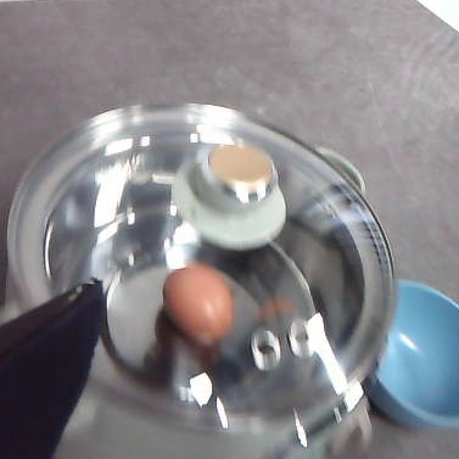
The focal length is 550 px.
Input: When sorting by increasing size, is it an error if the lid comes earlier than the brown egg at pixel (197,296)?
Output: Yes
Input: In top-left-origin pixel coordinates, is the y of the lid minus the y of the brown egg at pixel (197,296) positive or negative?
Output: Negative
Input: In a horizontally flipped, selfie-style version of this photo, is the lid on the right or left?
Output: Right
